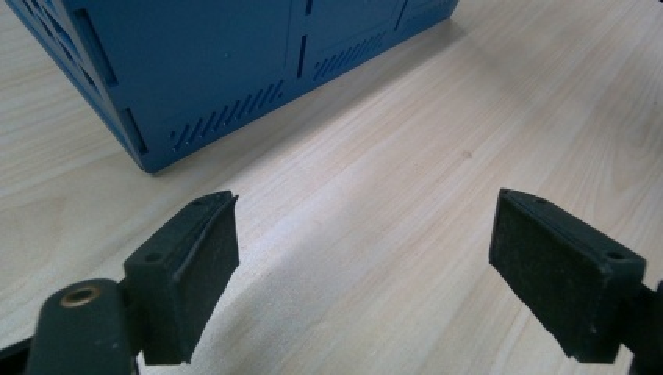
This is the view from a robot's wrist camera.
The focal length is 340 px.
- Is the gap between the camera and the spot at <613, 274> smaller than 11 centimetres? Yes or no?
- Yes.
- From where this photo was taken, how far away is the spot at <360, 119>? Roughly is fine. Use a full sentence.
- Looking through the camera, the spot at <360, 119> is about 19 centimetres away.
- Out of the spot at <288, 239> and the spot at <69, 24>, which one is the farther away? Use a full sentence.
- When the spot at <288, 239> and the spot at <69, 24> are compared by camera distance, the farther is the spot at <288, 239>.
